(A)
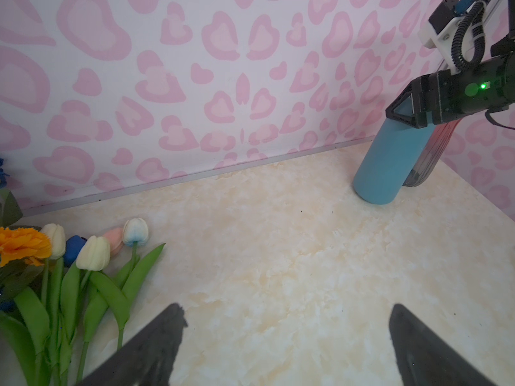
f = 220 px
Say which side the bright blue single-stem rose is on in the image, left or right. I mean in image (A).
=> Left.
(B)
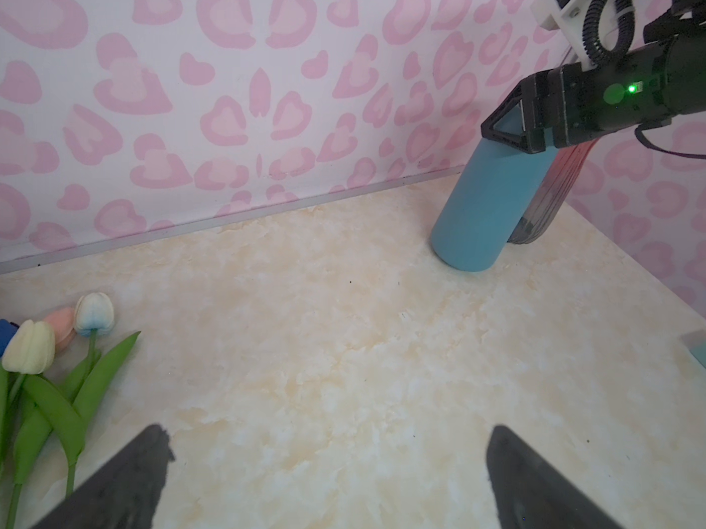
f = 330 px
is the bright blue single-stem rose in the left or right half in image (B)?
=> Left.
